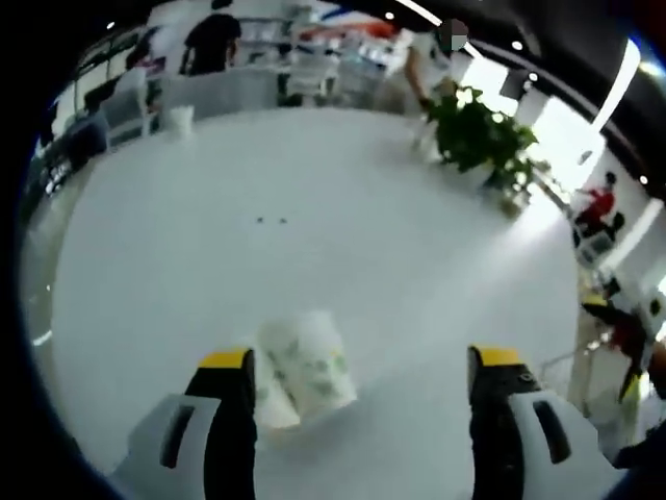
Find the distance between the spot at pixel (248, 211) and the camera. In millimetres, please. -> The camera is 320 mm from the spot at pixel (248, 211).
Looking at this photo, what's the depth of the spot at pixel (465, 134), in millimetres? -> Depth: 469 mm.
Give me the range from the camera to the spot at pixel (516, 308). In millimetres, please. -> Approximately 345 mm.
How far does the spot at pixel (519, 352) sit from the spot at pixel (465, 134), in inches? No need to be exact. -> Just about 21 in.
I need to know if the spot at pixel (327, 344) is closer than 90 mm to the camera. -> no
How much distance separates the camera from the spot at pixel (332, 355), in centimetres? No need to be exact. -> Maybe 17 cm.
